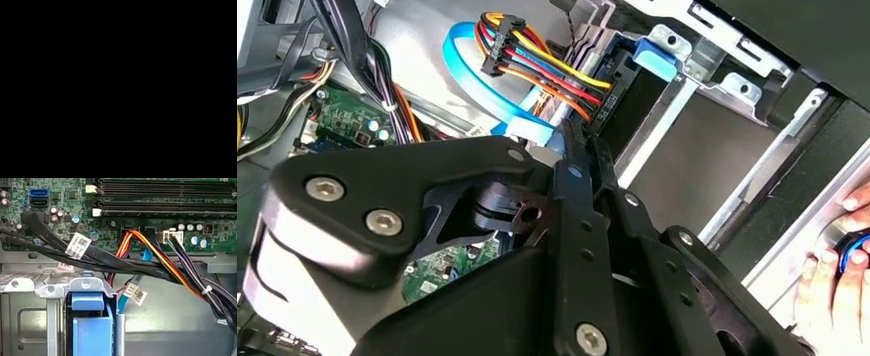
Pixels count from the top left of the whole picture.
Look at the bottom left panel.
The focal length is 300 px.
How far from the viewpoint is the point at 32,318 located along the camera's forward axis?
0.987 ft

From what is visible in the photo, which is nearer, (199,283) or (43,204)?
(199,283)

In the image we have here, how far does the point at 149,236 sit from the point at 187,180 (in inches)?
3.01

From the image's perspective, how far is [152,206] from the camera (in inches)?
11.33

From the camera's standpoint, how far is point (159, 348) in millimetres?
326

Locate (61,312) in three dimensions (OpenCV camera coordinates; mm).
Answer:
(-30, 24, 156)

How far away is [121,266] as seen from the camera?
0.229 m

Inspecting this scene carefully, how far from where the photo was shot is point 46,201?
276 mm

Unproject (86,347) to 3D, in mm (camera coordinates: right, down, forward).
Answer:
(-17, 43, 156)

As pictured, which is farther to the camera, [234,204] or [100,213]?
[234,204]

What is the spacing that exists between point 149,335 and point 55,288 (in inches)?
7.73

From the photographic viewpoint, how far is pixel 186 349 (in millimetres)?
331

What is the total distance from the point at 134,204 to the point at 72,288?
0.513 ft

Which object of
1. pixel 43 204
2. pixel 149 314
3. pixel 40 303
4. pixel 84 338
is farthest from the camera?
pixel 149 314

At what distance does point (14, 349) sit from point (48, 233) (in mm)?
143

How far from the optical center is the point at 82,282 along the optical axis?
0.152 m

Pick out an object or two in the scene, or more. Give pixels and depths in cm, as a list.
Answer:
- drive cage [22,285]: 14.7 cm
- disk [92,339]: 15.6 cm

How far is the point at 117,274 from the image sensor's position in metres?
0.270
